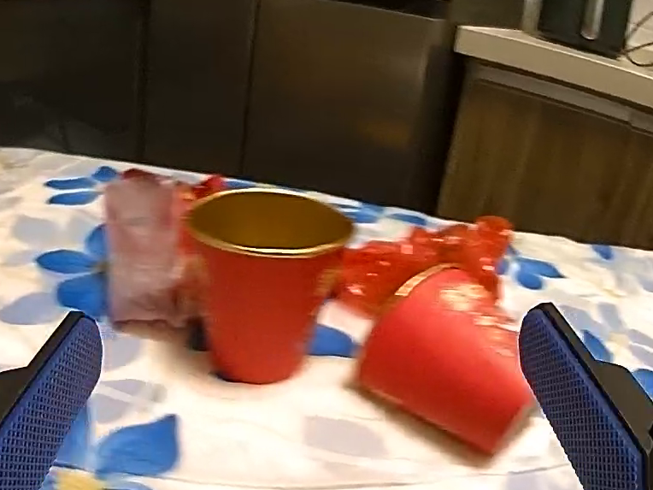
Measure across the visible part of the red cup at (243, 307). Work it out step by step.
Real size ≈ 9.9 cm
Opposite edges: (222, 374), (280, 192)
Size in the image = √((280 − 222)² + (374 − 192)²) = 191 px
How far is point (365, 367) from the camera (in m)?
0.242
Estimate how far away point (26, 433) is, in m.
0.072
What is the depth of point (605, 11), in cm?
97.7
